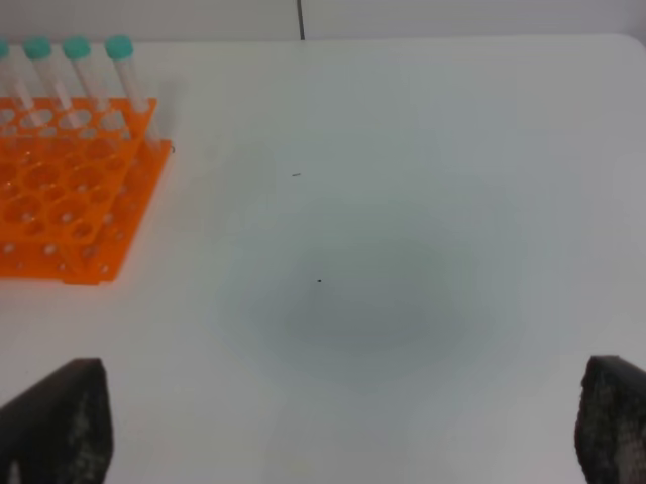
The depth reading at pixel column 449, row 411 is 30.6 cm.
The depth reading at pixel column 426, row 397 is 31.1 cm.
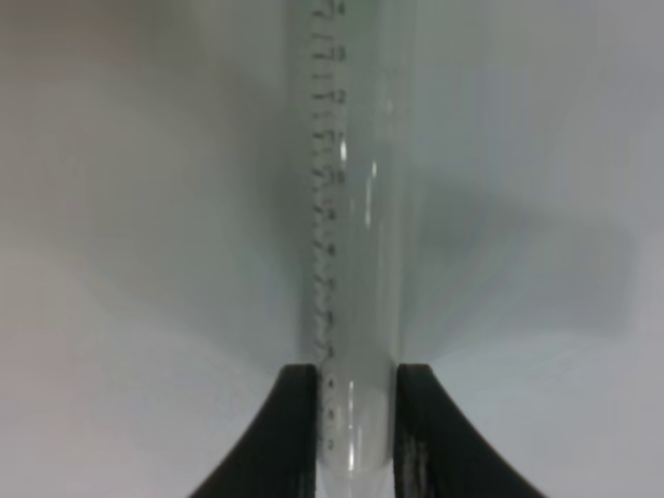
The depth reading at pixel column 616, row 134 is 6.1 cm.
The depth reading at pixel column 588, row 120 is 6.1 cm.
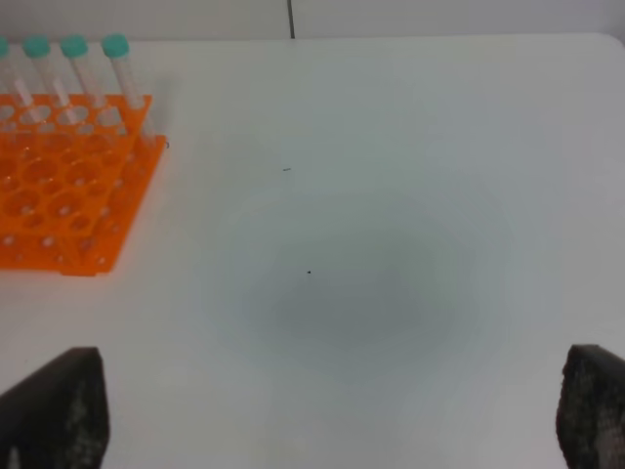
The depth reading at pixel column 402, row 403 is 30.4 cm.
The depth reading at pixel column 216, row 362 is 31.9 cm.
